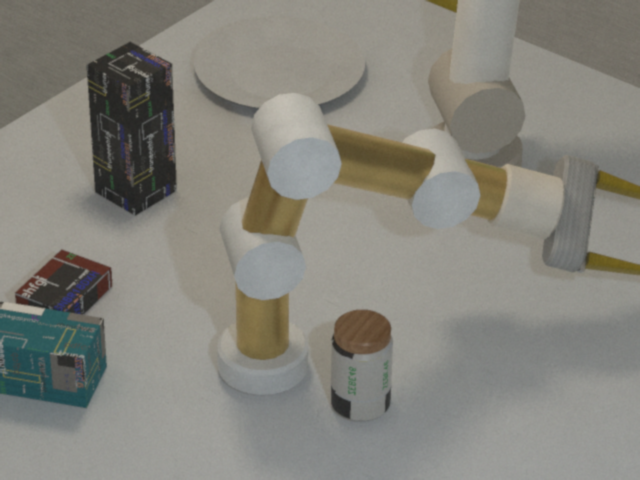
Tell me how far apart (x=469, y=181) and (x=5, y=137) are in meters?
0.688

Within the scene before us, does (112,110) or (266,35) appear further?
(266,35)

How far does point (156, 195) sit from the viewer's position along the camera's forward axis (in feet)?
8.073

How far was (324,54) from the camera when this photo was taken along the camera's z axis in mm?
2725

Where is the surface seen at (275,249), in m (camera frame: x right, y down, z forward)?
(-0.045, 0.010, 2.087)

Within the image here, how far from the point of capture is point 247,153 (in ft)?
8.376

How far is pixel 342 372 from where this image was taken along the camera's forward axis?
2128 millimetres

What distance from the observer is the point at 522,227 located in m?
2.205

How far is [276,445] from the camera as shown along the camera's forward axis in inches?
84.08

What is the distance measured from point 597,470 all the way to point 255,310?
0.388m

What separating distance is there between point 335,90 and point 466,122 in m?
0.265

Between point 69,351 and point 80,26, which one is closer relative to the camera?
point 69,351

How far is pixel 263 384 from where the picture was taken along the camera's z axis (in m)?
2.183

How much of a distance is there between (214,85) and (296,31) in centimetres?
17.3

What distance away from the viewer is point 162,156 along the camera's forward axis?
2437mm

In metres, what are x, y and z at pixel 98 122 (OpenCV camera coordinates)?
(-0.258, -0.137, 2.410)

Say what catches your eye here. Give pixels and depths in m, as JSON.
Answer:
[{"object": "plate", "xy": [279, 61], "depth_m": 2.714}, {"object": "jar", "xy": [361, 365], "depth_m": 2.112}]

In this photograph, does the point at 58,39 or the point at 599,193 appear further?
the point at 58,39
